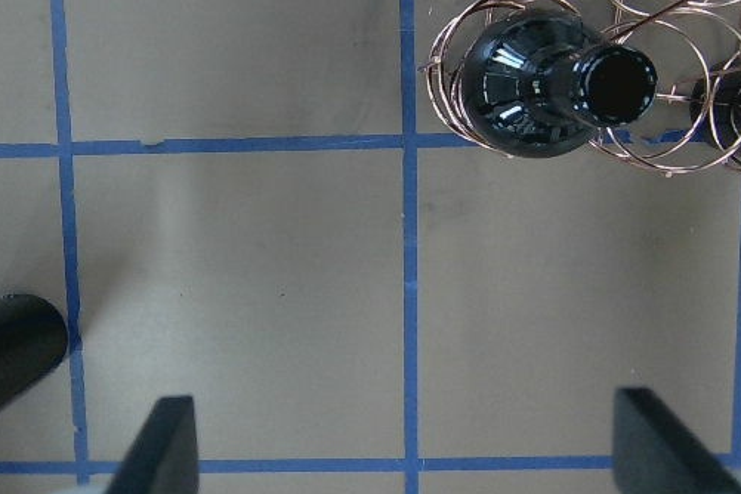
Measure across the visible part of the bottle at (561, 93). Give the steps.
Real span ≈ 6.8 cm
Opposite edges: (522, 10), (585, 143)
Span in the image = √((585 − 522)² + (143 − 10)²) = 147 px
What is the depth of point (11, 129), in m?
0.49
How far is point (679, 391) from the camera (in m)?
0.50
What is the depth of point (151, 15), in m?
0.48
